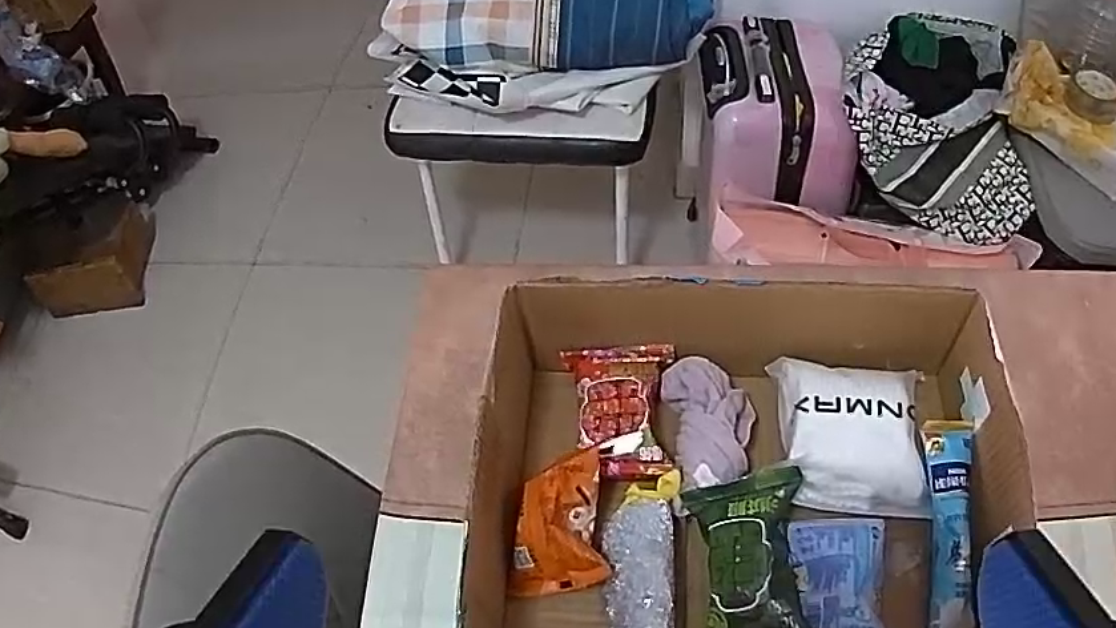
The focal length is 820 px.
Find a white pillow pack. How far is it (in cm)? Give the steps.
Pixel: (850, 434)
Edges: (841, 368), (855, 515)
Size in the image = sqrt((855 - 841)**2 + (515 - 368)**2) = 148 px
True size ~ 10.3 cm
Distance from the camera = focal length * true size / size in the image = 820 * 10.3 / 148 = 57.1 cm
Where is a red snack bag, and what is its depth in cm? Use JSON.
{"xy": [620, 394], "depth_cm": 57.5}
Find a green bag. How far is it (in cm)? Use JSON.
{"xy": [746, 567], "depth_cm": 48.4}
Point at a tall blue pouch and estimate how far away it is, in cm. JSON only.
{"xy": [950, 527], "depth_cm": 50.4}
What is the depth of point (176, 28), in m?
2.27
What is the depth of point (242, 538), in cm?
47.4
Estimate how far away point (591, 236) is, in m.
1.68
